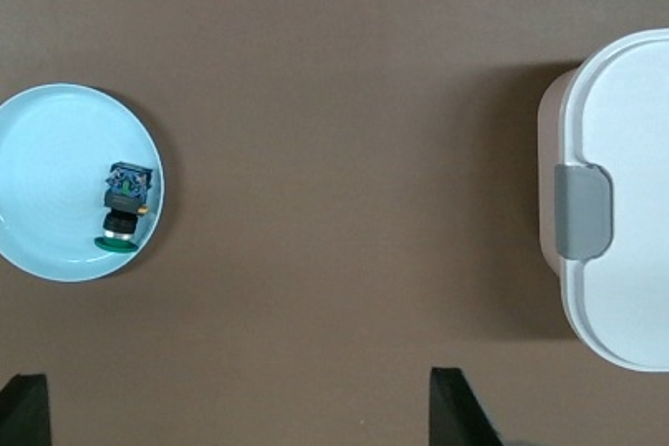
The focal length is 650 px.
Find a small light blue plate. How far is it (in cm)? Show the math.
Pixel: (43, 153)
Edges: (65, 85), (65, 281)
Size in pixels = 281 - 85 = 196 px
True size: about 18.4 cm
Depth = focal length * true size / size in pixels = 650 * 18.4 / 196 = 61.0 cm
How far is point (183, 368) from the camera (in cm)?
62.1
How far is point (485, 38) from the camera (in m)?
0.576
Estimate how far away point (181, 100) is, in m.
0.596
